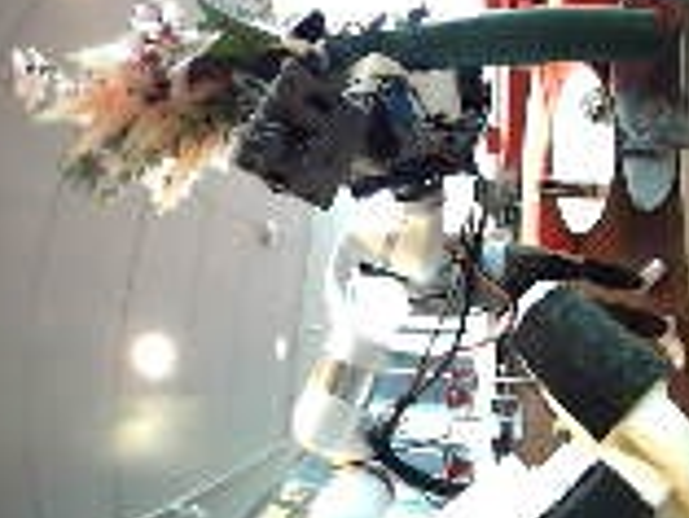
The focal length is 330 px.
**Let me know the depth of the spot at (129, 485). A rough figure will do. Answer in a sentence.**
Relative to the camera, the spot at (129, 485) sits at a depth of 156 cm.

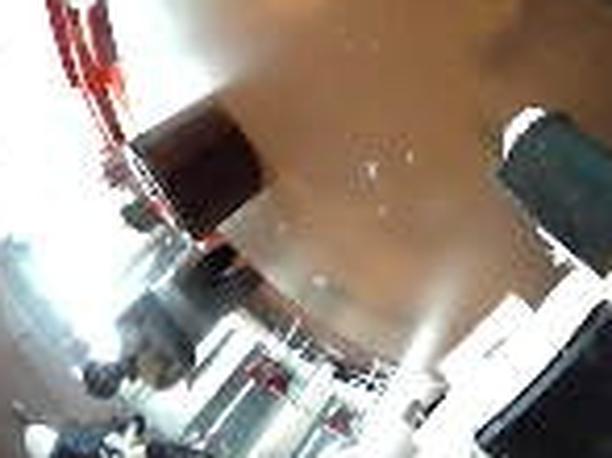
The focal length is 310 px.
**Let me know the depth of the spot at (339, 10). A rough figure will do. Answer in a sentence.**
Relative to the camera, the spot at (339, 10) sits at a depth of 13 cm.

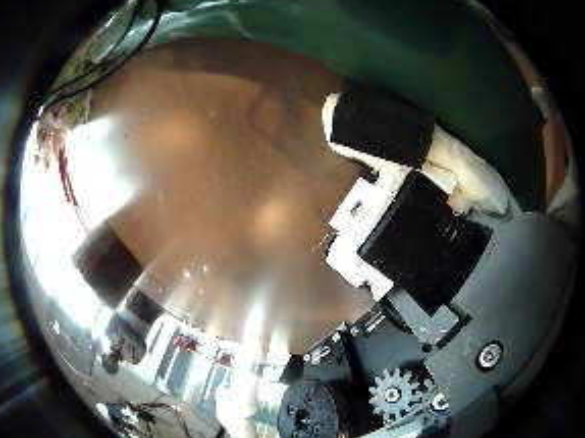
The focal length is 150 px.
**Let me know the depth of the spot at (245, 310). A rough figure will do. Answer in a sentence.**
Relative to the camera, the spot at (245, 310) sits at a depth of 14 cm.

